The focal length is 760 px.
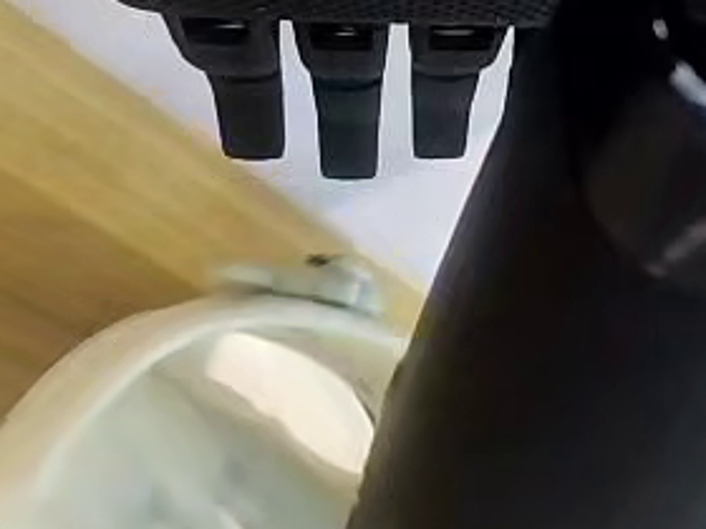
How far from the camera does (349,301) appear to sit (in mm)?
221

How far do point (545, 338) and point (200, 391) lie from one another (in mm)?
198

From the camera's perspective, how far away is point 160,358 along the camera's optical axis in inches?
8.98

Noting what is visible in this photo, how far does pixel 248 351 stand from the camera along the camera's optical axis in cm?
24.1

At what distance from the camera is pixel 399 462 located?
8.3 centimetres

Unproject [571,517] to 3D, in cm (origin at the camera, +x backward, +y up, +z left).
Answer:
(-6.9, -2.2, -1.9)

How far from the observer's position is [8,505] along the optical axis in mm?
242

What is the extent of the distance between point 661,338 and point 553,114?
19mm

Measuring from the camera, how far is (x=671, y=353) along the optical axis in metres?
0.058

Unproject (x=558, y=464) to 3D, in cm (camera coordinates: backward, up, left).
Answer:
(-6.7, -1.7, -1.8)

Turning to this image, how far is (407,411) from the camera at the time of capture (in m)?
0.081

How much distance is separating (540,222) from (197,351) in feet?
0.642

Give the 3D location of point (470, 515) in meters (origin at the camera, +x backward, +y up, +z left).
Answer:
(-0.075, -0.024, -0.011)

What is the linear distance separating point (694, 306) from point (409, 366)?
0.113 feet

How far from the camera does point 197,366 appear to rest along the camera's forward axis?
246 millimetres

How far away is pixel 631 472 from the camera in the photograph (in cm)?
6.5
